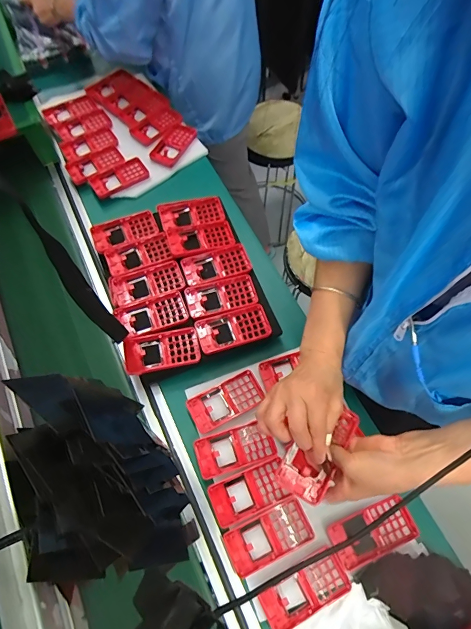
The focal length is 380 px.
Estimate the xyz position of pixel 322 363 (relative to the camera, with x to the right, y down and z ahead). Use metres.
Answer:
(0.105, 0.059, 0.454)

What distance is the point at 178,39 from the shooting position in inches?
35.77

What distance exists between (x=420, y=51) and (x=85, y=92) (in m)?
1.041

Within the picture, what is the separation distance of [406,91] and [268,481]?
0.520m

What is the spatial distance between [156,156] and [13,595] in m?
0.909

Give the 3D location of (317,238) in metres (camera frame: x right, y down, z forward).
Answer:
(0.097, -0.090, 0.457)

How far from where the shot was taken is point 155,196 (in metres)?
0.911

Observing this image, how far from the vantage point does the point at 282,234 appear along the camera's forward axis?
1724mm

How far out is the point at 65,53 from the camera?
1125 mm

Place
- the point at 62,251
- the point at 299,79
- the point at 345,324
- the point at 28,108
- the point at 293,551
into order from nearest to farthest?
1. the point at 62,251
2. the point at 345,324
3. the point at 293,551
4. the point at 28,108
5. the point at 299,79

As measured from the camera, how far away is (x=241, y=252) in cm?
74.0

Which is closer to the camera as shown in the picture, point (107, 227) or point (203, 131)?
point (107, 227)

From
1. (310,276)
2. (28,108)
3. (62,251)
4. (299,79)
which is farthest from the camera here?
(299,79)

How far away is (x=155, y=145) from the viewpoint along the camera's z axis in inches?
36.55

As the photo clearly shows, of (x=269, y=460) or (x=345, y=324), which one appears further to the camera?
(x=269, y=460)

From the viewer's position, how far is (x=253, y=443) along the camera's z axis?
0.605m

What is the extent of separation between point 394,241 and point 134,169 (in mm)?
681

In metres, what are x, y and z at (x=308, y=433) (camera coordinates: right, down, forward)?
(0.080, 0.131, 0.412)

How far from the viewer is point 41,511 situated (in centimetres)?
15.3

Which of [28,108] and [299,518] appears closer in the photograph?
[299,518]

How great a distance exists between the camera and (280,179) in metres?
1.633

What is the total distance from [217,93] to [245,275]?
1.931 ft

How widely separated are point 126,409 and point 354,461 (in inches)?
12.76
